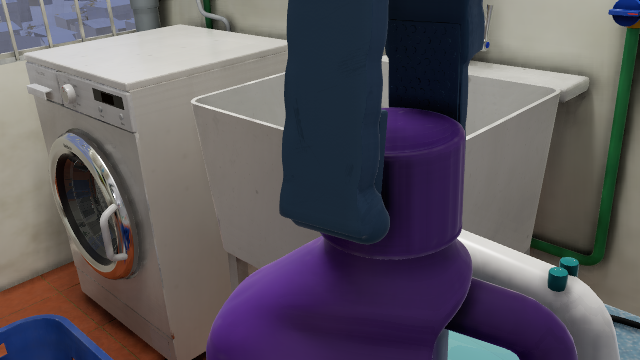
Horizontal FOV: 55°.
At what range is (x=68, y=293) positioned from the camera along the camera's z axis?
2166mm

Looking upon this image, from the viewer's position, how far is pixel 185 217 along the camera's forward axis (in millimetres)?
1639

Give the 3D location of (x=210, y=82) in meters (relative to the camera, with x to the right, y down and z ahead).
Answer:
(-0.283, -0.252, 1.587)

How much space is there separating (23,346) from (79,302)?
21.33 inches

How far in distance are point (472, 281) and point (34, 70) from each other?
180.6 centimetres

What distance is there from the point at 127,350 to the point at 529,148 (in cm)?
134.7

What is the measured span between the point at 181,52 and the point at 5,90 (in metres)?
0.741

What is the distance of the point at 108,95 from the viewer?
4.896 ft

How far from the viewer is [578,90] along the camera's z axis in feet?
3.978

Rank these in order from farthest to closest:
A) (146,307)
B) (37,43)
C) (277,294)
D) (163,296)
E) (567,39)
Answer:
1. (37,43)
2. (146,307)
3. (163,296)
4. (567,39)
5. (277,294)

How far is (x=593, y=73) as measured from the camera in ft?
4.065

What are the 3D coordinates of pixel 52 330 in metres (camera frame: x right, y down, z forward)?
(-0.688, 0.387, 1.581)

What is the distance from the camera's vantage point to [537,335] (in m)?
0.240

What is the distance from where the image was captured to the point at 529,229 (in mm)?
1254

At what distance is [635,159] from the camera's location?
4.052 ft

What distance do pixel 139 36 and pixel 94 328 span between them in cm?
94.8

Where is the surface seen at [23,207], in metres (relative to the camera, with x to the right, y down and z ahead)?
(-1.052, 0.098, 2.181)

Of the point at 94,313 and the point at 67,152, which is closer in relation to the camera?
the point at 67,152

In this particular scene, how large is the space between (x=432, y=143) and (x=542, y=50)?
46.98 inches

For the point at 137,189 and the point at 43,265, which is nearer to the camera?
the point at 137,189

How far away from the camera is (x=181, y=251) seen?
1.658m

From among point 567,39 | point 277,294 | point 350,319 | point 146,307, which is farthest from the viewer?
point 146,307
